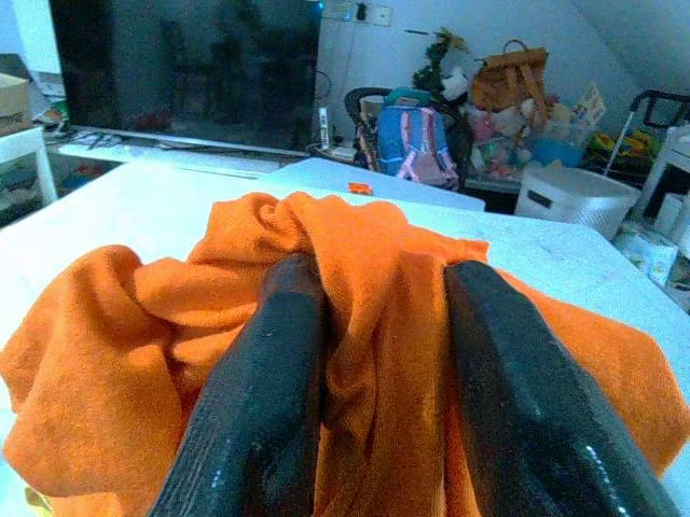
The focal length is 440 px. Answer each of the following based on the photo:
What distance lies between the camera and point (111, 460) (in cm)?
9.1

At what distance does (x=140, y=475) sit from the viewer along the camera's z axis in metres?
0.089

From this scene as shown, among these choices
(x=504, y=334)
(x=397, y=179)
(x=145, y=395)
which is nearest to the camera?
(x=504, y=334)

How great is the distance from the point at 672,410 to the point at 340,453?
0.071 meters

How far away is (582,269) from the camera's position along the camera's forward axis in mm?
592

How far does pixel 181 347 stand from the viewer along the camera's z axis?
0.340ft

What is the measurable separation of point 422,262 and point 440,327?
0.015 m

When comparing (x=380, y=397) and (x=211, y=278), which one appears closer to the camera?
(x=380, y=397)

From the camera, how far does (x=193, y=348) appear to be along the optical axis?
0.102 meters

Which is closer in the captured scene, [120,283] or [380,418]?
[380,418]

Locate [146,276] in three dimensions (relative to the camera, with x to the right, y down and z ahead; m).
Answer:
(-0.049, 0.006, 0.109)

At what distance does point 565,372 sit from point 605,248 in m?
0.710

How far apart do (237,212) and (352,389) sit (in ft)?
0.182

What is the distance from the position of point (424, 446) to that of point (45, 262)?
1.588ft

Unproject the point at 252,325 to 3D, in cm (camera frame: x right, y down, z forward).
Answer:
(-1.5, 1.2, 7.1)

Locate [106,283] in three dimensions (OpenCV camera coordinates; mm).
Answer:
(-57, 7, 106)

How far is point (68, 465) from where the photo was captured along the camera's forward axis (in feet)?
0.308

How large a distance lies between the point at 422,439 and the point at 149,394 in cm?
5.8

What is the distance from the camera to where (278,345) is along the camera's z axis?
6.6cm

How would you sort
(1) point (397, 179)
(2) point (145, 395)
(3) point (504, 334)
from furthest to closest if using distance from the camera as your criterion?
(1) point (397, 179) > (2) point (145, 395) > (3) point (504, 334)

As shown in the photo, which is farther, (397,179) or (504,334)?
(397,179)

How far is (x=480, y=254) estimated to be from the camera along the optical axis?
0.111m

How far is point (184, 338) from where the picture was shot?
0.352 feet
